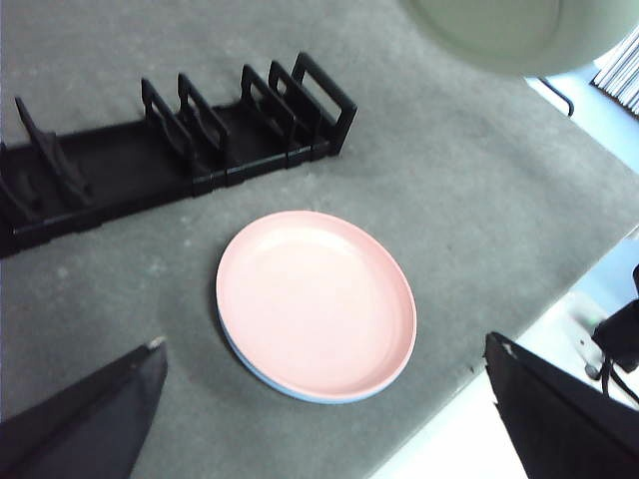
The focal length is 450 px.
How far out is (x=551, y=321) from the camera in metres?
0.565

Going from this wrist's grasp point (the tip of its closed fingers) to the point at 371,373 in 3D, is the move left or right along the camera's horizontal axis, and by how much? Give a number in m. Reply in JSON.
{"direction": "right", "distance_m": 0.041}

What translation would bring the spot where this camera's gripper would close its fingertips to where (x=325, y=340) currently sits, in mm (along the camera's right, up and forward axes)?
(-2, -68, 316)

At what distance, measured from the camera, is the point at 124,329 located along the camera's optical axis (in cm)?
39.5

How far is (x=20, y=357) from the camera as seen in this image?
0.356 m

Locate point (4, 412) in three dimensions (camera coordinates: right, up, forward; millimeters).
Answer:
(-236, -126, 330)

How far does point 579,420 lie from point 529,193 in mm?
696

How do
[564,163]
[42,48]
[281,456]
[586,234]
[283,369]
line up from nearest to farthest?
[281,456] < [283,369] < [42,48] < [586,234] < [564,163]

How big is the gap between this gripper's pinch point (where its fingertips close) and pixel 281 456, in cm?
29.0

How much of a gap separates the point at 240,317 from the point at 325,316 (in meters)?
0.087

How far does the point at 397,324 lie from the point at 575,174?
0.527 meters

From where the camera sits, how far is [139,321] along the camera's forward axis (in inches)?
15.87

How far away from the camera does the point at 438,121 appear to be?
763 mm

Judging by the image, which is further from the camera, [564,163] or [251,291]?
[564,163]

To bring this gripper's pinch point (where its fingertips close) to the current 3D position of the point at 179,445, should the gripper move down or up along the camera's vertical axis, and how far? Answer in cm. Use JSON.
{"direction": "down", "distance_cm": 13.0}

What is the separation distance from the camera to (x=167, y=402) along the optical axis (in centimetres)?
36.9

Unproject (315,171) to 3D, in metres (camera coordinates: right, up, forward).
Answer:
(-0.016, 0.091, 0.597)

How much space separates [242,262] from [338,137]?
251mm

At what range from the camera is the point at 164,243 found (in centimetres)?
46.0

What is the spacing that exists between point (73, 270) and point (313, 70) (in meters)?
0.392

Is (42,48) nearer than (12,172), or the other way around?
(12,172)

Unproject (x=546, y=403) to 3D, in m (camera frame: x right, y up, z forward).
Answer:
(0.045, -0.033, 0.093)

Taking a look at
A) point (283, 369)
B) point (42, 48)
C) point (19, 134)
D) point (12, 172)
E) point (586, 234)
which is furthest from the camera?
point (586, 234)

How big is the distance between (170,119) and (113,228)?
126 millimetres

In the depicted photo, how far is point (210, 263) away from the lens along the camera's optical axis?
463 millimetres

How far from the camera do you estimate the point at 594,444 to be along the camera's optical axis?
79 mm

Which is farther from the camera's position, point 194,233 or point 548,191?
point 548,191
